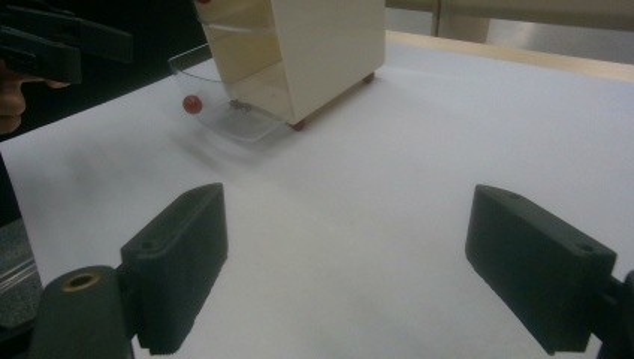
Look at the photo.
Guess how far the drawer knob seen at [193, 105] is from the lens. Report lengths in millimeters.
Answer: That's 295 millimeters.
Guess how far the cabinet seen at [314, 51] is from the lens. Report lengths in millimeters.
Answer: That's 302 millimeters.
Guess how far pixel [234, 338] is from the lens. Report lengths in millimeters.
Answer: That's 183 millimeters.
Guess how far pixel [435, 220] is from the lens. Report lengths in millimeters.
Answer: That's 225 millimeters.
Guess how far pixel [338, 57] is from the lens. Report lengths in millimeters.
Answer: That's 328 millimeters.
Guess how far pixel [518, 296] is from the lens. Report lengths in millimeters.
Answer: That's 77 millimeters.
